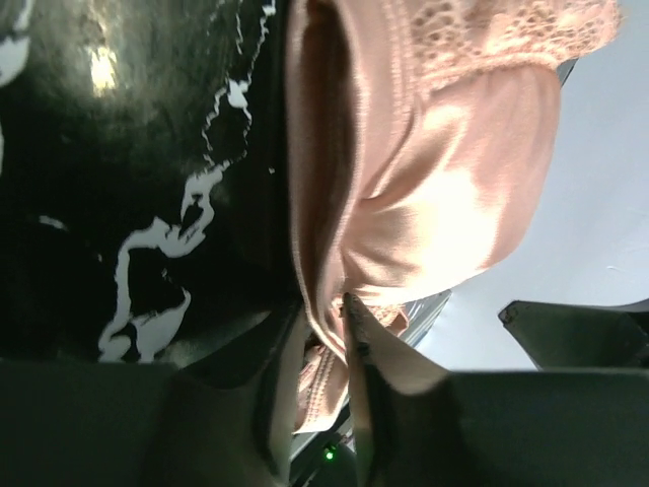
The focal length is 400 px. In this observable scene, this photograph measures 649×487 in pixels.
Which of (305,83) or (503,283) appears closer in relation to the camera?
(305,83)

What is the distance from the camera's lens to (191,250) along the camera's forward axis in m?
0.092

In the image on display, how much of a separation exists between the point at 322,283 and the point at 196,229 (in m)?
0.042

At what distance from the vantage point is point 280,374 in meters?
0.087

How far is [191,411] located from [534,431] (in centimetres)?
3.2

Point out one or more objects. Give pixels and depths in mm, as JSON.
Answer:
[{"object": "pink cloth", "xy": [446, 193], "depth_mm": 106}]

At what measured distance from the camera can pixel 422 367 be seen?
3.06 inches

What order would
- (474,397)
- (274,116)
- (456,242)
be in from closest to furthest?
1. (474,397)
2. (274,116)
3. (456,242)

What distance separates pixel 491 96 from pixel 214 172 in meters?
0.069

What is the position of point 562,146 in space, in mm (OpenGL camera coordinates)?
(262, 112, -434)

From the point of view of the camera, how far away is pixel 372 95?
0.265ft

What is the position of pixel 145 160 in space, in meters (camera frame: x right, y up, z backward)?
(-0.032, 0.015, -0.070)

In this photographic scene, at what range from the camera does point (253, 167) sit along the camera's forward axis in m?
0.093

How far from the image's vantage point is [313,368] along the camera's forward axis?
0.597 feet

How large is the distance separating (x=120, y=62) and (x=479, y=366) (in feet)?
2.093

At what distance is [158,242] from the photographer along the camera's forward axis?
0.083 metres

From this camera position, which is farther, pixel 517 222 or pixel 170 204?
pixel 517 222

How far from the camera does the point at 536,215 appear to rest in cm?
47.6
